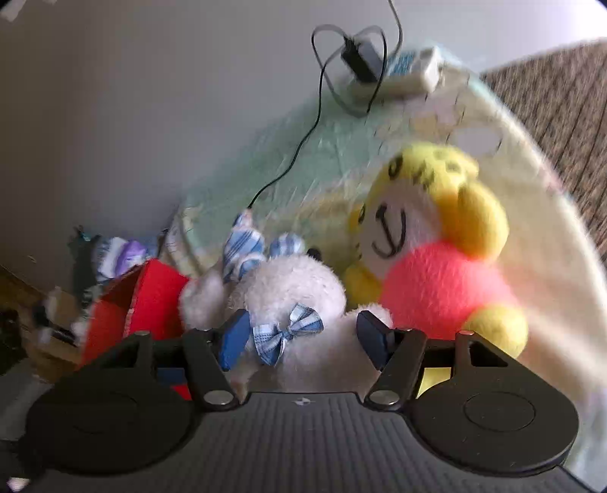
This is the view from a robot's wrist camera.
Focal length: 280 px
Query: the depth at pixel column 295, row 443? (Unit: mm)
Result: 43
Query: Distance of pixel column 155, row 230 relative to pixel column 374, row 240? (Unit: mm)
Result: 964
Query: Report the depth value at pixel column 374, row 240. (Unit: mm)
Result: 191
